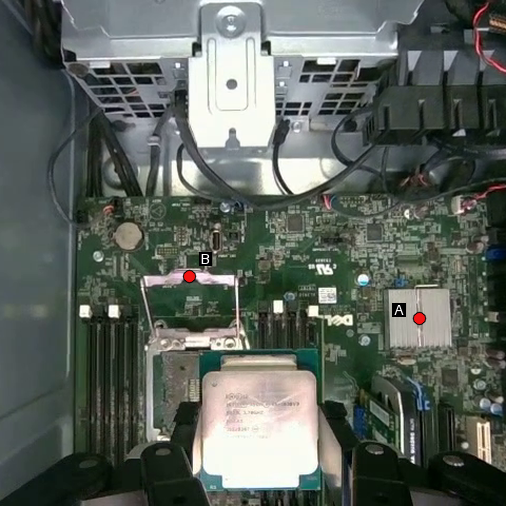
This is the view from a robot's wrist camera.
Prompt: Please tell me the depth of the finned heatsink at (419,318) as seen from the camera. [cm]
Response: Looks like 29.4 cm.

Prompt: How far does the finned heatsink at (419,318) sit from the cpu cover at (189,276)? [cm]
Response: Somewhere around 16.5 cm.

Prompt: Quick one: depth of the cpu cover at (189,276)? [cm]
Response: Somewhere near 30.3 cm.

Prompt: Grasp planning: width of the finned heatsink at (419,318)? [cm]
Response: 4.5 cm, roughly.

